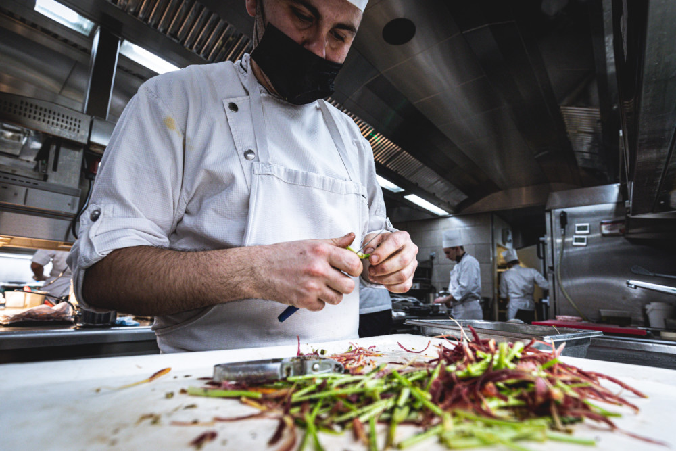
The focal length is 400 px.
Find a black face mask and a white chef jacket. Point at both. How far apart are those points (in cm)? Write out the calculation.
Black face mask: at (294, 68), depth ≈ 74.9 cm
White chef jacket: at (203, 168), depth ≈ 64.7 cm
Offset in the image plane ≈ 24.4 cm
Depth offset = 74.9 − 64.7 = 10.2 cm
Distance = √(offset in the image plane² + depth offset²) = √(24.4² + 10.2²) = 26.4 cm
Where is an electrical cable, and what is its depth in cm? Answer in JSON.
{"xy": [560, 276], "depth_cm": 240.1}
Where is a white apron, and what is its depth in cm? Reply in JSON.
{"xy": [273, 225], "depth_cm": 66.9}
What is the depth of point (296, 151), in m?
0.756
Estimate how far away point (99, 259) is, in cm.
54.8
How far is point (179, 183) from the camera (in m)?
0.647
